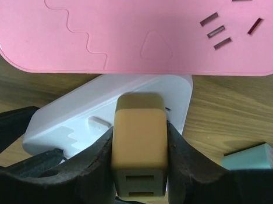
Prompt: aim check on the white strip at 80,118, tolerance 2 cm
Response: nope

Prompt: The gripper tips — how far from the tan plug at 139,139? A rough figure will do.
Response: Close to 4 cm.

Prompt: The gripper tips — how far from the pink strip at 138,10? A rough figure will do.
Response: I estimate 8 cm.

